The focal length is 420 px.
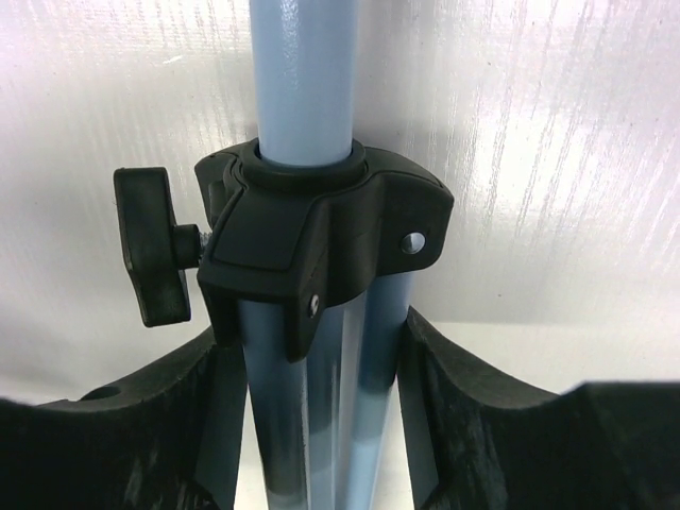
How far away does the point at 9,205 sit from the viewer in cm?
14.2

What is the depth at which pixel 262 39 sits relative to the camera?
69 mm

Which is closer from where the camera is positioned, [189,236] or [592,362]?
[189,236]

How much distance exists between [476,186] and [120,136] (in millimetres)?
106

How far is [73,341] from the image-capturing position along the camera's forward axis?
17.7cm

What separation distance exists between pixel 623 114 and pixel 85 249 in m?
0.17

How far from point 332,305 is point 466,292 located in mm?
69

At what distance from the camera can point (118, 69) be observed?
113mm

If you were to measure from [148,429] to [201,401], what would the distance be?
2.5 centimetres

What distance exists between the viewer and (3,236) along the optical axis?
149mm

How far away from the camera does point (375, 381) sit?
12.4cm

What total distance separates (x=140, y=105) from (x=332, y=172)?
0.07m

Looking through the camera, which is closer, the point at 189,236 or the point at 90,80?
the point at 189,236

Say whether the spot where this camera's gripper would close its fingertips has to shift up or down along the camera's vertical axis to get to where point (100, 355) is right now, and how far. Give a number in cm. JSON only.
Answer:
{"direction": "down", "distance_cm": 2.3}

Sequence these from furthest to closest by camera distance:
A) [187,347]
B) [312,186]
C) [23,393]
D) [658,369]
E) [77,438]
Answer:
[23,393]
[658,369]
[187,347]
[312,186]
[77,438]

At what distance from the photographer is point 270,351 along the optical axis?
0.262 ft

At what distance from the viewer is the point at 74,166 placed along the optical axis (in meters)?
0.13

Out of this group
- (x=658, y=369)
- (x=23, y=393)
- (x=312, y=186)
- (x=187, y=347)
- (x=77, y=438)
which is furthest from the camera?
(x=23, y=393)

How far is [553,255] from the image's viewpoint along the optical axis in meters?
0.13

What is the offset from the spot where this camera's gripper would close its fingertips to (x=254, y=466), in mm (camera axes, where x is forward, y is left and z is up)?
(68, 40, -90)

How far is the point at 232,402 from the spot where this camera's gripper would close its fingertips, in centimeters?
4.7

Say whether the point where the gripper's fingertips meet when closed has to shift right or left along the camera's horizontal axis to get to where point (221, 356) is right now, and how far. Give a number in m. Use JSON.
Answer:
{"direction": "left", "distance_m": 0.024}

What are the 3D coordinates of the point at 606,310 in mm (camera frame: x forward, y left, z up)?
(139, -89, -18)

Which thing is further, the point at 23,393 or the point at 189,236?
the point at 23,393

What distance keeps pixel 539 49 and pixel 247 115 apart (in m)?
0.08

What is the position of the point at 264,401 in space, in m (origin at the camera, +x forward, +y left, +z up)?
(0.090, 0.017, -0.031)

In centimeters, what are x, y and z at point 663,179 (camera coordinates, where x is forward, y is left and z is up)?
(11.3, -8.8, 2.1)
